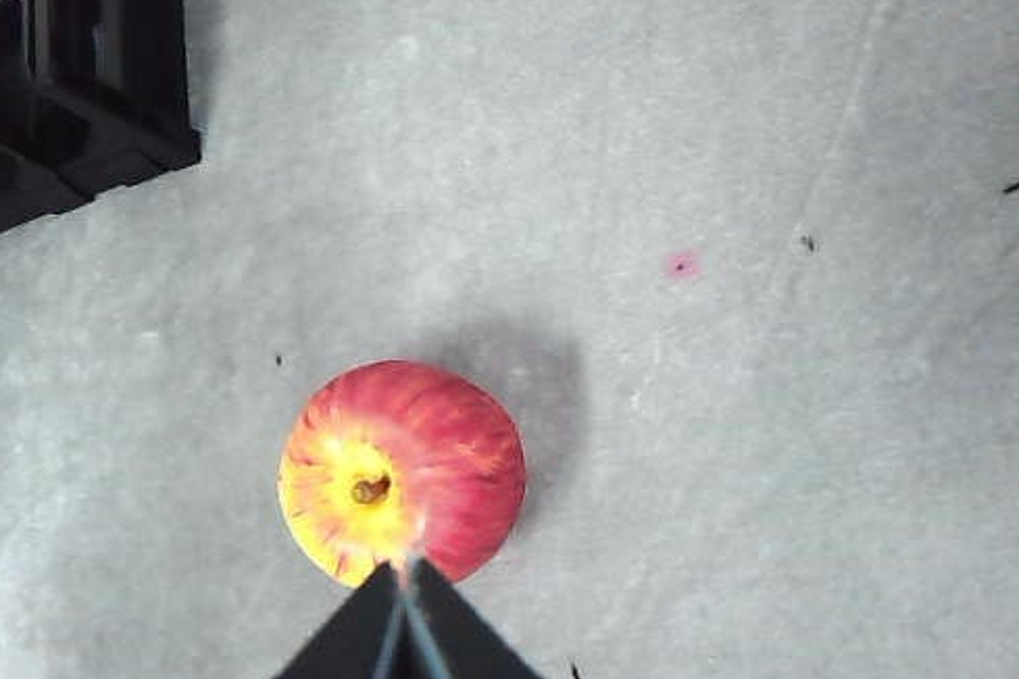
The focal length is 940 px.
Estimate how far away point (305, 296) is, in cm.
37.4
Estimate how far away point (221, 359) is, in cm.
39.1
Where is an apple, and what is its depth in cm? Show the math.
Location: (403, 467)
Opposite edges: (277, 479), (523, 464)
Size in pixels = √((523 − 277)² + (479 − 464)²) = 246 px
Actual size ≈ 7.5 cm
Distance = focal length × actual size ÷ size in pixels = 940 × 7.5 ÷ 246 = 28.7 cm
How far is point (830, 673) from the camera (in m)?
0.26
